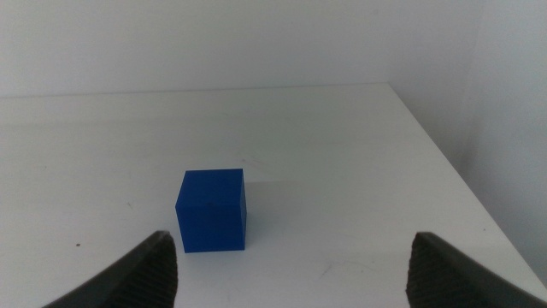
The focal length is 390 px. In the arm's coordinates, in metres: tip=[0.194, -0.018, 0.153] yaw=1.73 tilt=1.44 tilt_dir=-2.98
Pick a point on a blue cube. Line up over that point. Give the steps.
Blue cube: at (211, 208)
Going straight down, the gripper lands: below the picture
Error right in the picture ≈ -0.056 m
Error up in the picture ≈ 0.153 m
Picture right, in the arm's axes = (cos(yaw), sin(yaw)) = (cos(1.73), sin(1.73)) = (-0.159, 0.987)
Picture up, in the arm's axes = (-sin(yaw), cos(yaw)) = (-0.987, -0.159)
Move = error right × picture right + error up × picture up = -0.056 × (-0.159, 0.987) + 0.153 × (-0.987, -0.159) = (-0.142, -0.080) m
Target = tip + move = (0.194, -0.018) + (-0.142, -0.080) = (0.052, -0.098) m
Distance to move = √((-0.142)² + (-0.080)²) = 0.163 m
Lined up already (within 0.02 m)? 0.163 ≥ 0.02, so no
